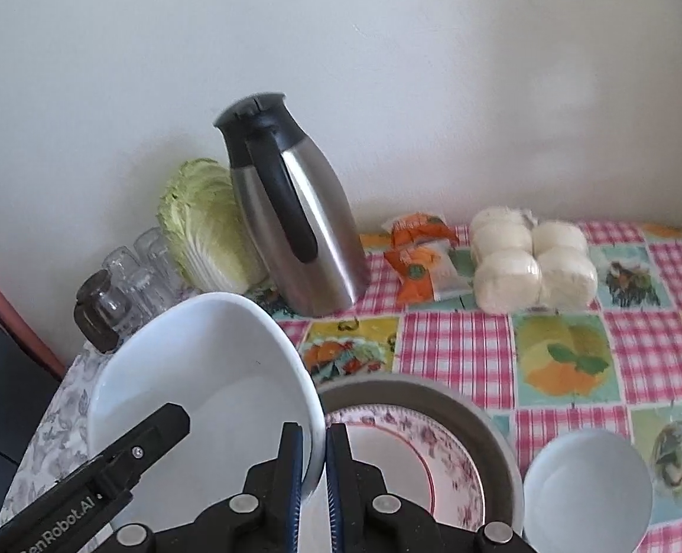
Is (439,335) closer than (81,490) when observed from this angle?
No

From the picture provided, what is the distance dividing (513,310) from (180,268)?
0.451 meters

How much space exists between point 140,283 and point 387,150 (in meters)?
0.432

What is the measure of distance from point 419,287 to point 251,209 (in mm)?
211

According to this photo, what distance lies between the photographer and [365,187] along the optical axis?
22.24 inches

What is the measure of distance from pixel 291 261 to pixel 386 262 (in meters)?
0.154

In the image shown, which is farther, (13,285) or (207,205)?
(13,285)

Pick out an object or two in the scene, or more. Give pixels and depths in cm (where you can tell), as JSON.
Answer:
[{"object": "smaller white bowl", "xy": [588, 500], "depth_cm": 19.3}, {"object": "grey metal basin", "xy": [487, 427], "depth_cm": 24.1}, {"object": "dark-lidded glass pot", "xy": [101, 306]}, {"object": "red ring", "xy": [427, 471]}]

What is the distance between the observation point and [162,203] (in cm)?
43.4

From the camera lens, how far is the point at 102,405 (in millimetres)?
134

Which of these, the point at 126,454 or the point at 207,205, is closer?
the point at 126,454

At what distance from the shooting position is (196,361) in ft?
0.534

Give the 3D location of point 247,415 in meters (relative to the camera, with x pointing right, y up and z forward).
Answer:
(-0.045, -0.067, 0.163)

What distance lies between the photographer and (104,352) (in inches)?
20.72

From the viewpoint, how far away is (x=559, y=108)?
409 mm

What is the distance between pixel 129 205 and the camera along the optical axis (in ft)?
2.147

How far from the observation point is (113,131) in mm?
543

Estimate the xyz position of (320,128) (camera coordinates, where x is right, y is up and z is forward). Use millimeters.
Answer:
(-26, 223, 511)
